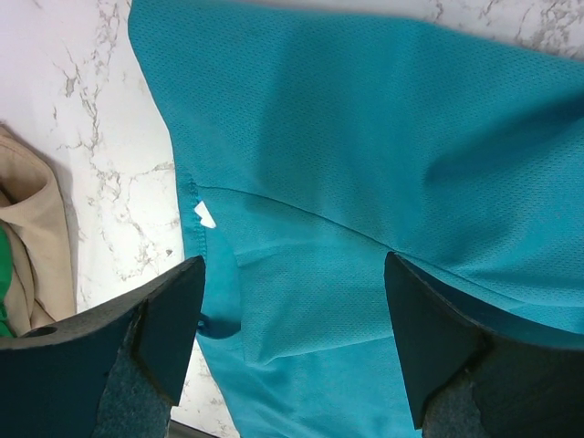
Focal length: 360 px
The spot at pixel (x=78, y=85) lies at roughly 19 cm from the camera.
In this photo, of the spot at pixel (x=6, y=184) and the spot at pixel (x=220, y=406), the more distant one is the spot at pixel (x=220, y=406).
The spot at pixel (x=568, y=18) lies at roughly 13 cm from the camera.
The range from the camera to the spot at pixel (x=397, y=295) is 13 cm.
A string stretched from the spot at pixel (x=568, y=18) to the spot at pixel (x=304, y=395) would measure 25 cm.
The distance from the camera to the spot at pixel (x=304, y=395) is 25 cm.
